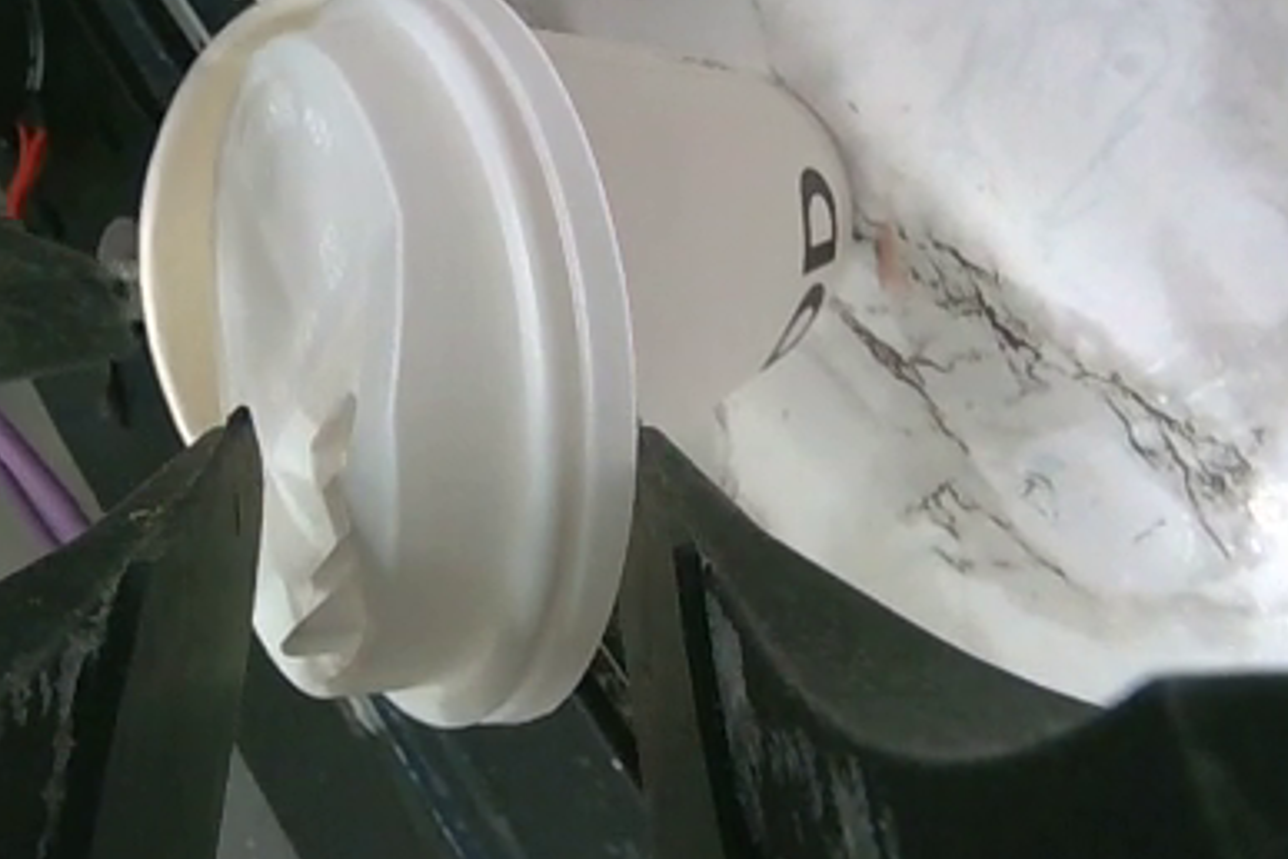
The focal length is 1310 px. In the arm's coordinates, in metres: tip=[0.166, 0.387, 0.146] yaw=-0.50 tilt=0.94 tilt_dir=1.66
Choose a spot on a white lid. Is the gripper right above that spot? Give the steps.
White lid: pixel (401, 248)
Going straight down, the gripper lands at: (434, 452)
Error right in the image ≈ 0.000 m
Error up in the image ≈ 0.024 m
Image right, in the arm's axes = (cos(yaw), sin(yaw)) = (cos(-0.50), sin(-0.50)) = (0.878, -0.479)
Image up, in the arm's axes = (-sin(yaw), cos(yaw)) = (0.479, 0.878)
Move = error right × image right + error up × image up = 0.000 × (0.878, -0.479) + 0.024 × (0.479, 0.878) = (0.011, 0.021) m
Target = tip + move = (0.166, 0.387) + (0.011, 0.021) = (0.177, 0.408) m
Distance to move = √(0.011² + 0.021²) = 0.024 m
Lined up (within 0.02 m)? 0.024 ≥ 0.02, so no
